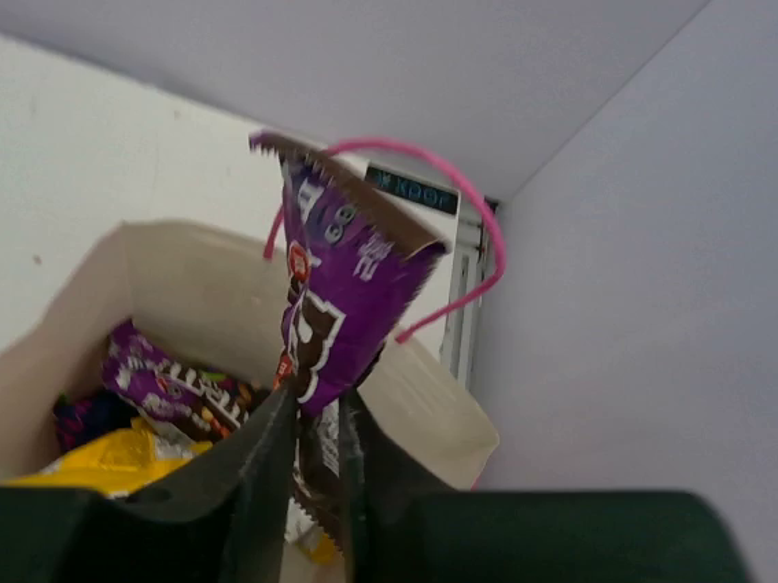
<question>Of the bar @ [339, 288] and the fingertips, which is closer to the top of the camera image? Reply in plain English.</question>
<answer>The bar @ [339, 288] is nearer the top of the camera image than the fingertips.</answer>
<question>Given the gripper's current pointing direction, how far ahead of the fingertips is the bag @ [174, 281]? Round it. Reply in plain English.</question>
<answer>The bag @ [174, 281] lies ahead of the gripper tips, along the gripper axis, by 11 centimeters.</answer>
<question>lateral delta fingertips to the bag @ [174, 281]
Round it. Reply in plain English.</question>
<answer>The side offset from the fingertips to the bag @ [174, 281] works out to 8 centimeters left.</answer>
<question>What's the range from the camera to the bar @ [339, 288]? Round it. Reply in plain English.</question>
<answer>Along the camera's viewing axis, the bar @ [339, 288] is 11 centimeters out.</answer>
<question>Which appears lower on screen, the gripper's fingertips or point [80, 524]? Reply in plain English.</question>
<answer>In the image, point [80, 524] appears lower than the gripper's fingertips.</answer>
